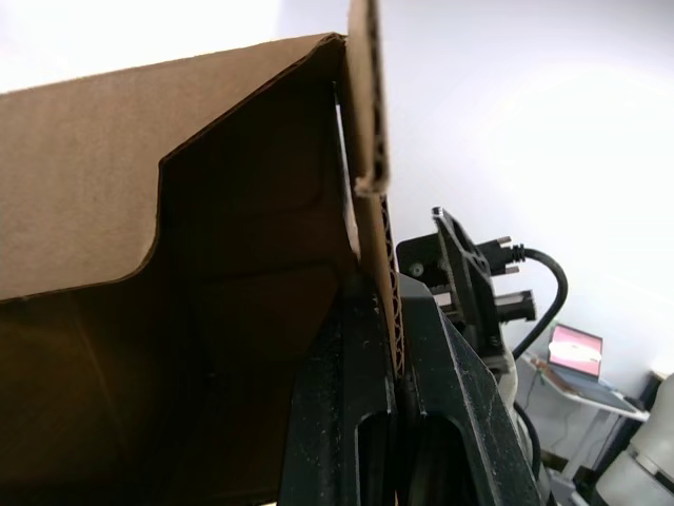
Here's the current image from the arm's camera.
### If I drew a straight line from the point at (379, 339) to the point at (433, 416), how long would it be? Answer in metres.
0.015 metres.

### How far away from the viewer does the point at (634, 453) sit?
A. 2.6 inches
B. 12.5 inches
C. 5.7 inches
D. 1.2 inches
B.

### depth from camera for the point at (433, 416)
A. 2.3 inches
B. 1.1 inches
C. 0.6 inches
A.

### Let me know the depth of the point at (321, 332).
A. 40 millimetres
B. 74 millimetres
B.

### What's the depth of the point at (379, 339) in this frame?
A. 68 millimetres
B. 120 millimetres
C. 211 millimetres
A.

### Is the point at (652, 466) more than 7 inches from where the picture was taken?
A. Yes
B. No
A.

